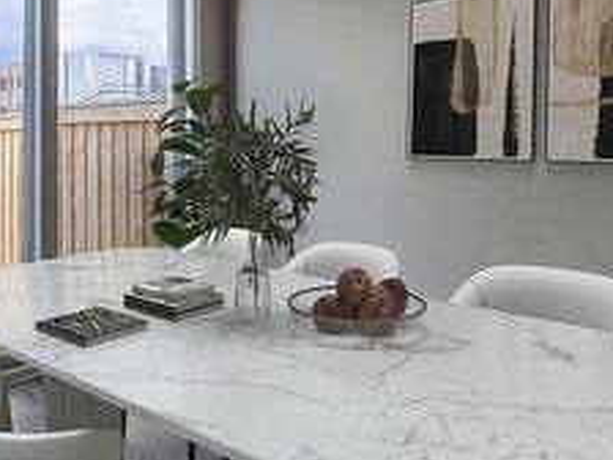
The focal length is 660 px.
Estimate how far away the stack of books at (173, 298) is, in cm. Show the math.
Edge pixels: (124, 306), (218, 290)
Actual size ≈ 24.0 cm
Size in pixels = √((218 − 124)² + (306 − 290)²) = 95 px
Depth = focal length × actual size ÷ size in pixels = 660 × 24.0 ÷ 95 = 166.7 cm
